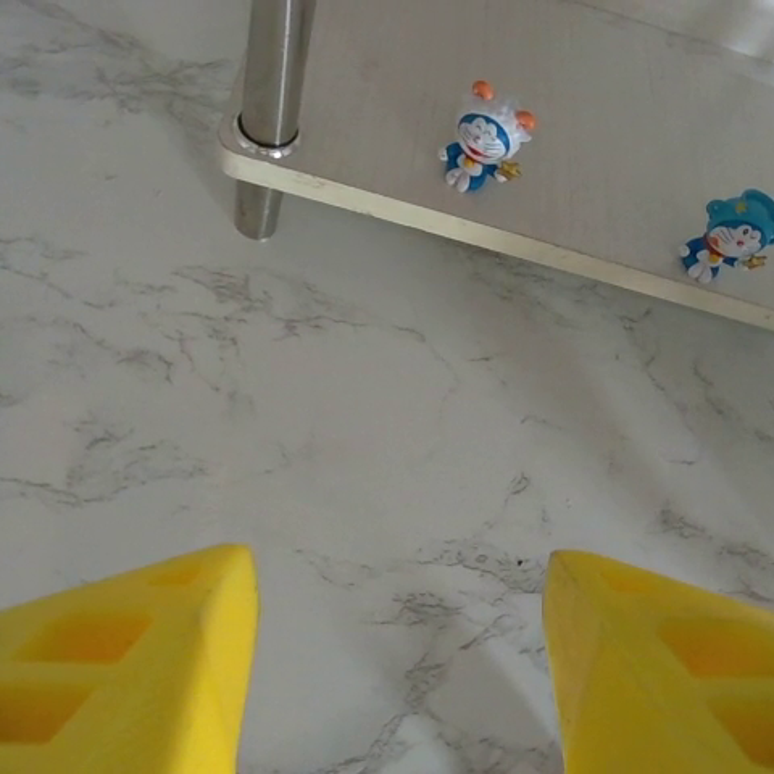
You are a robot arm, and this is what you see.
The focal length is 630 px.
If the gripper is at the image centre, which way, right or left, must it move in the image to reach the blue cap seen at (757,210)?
right
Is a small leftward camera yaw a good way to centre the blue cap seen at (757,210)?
no
